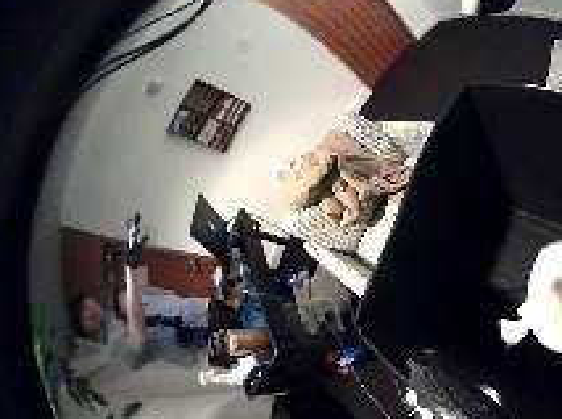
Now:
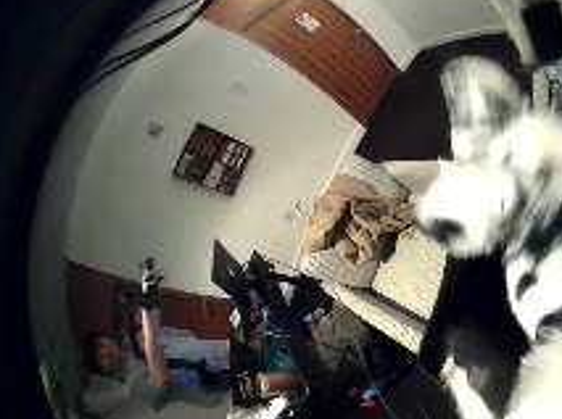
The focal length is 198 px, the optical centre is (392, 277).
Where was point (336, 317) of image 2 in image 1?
[318, 280]
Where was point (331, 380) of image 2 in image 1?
[304, 343]
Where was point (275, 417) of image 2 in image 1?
[243, 377]
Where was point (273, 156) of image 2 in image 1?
[272, 114]
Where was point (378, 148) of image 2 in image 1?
[378, 108]
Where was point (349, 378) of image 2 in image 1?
[327, 343]
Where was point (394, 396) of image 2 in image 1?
[372, 366]
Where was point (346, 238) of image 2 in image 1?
[332, 196]
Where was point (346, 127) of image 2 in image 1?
[351, 88]
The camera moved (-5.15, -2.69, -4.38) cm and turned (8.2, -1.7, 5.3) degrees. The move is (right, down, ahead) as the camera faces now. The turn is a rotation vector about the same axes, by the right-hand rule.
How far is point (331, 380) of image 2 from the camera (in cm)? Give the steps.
Same point in image 1: (304, 343)
Lens distortion: too large to triangulate
Depth by eye ≈ 69.1 cm
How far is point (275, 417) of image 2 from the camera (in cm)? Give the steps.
Same point in image 1: (243, 377)
Lens distortion: too large to triangulate
Depth by eye ≈ 54.4 cm
